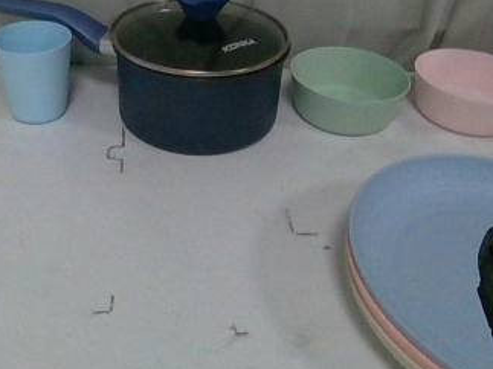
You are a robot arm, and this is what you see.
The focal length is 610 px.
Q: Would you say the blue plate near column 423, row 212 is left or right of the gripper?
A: right
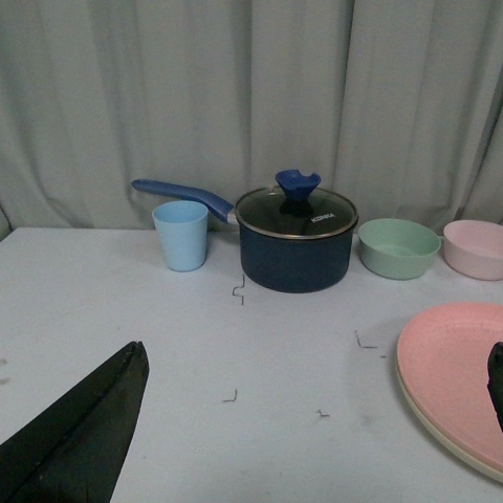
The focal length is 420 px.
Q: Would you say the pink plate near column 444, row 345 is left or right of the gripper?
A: right
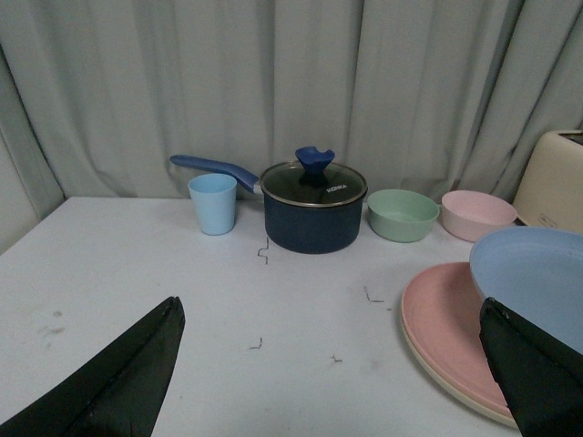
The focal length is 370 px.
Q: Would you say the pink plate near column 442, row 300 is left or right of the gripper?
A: right
